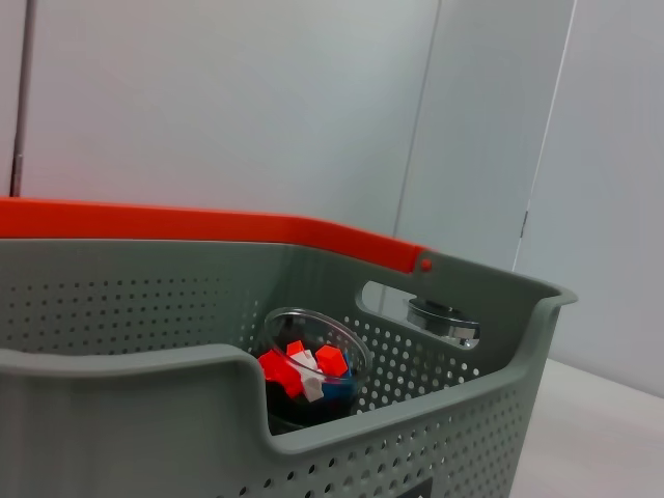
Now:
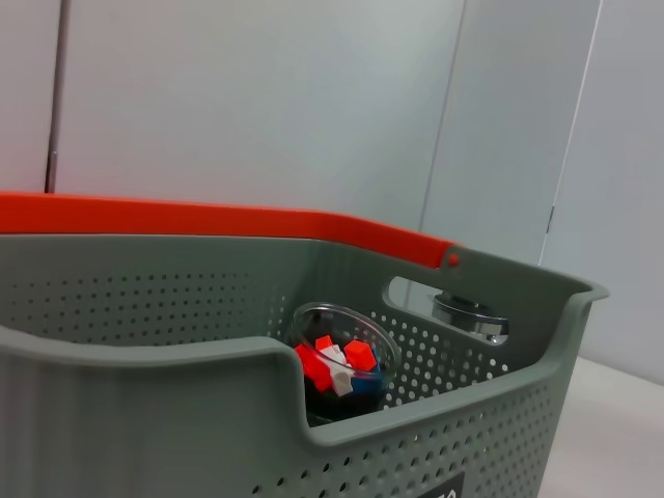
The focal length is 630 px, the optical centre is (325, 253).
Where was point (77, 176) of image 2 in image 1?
[43, 180]
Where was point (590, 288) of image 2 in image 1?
[559, 293]
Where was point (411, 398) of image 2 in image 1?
[384, 403]
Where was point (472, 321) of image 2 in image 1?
[446, 325]
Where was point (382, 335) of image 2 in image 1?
[354, 340]
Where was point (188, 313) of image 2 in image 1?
[158, 319]
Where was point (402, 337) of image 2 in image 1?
[375, 342]
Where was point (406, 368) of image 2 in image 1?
[379, 373]
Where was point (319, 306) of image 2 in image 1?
[290, 311]
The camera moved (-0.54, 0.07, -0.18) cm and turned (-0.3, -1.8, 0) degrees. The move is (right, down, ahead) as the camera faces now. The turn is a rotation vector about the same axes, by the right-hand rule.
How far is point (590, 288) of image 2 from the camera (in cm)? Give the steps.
In image 1: (559, 293)
Lens distortion: small
Without the rotation = (559, 293) rotated by (0.3, 1.8, 0) degrees = (582, 290)
Shift in x = 582 - 590 = -8 px, too small to triangulate
Depth by eye ≈ 38.4 cm
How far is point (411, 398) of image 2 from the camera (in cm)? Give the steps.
In image 1: (384, 403)
Lens distortion: small
Without the rotation = (384, 403) rotated by (0.3, 1.8, 0) degrees = (404, 400)
Shift in x = 404 - 411 = -7 px, too small to triangulate
Depth by eye ≈ 50.2 cm
